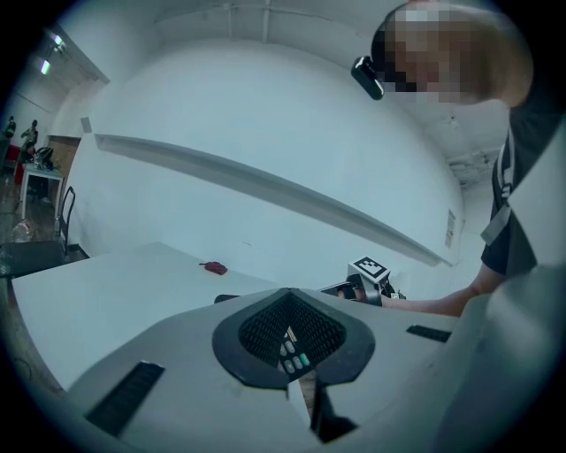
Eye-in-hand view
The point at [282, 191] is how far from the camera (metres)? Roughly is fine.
It's roughly 0.88m from the lens.
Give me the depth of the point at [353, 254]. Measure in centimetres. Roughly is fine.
The point at [353, 254] sits about 97cm away.
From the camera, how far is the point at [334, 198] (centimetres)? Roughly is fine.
Its depth is about 80cm.
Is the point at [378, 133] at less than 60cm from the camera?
No
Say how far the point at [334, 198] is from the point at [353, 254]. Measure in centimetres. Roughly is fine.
Roughly 49cm.
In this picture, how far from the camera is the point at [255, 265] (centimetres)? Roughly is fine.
89cm.
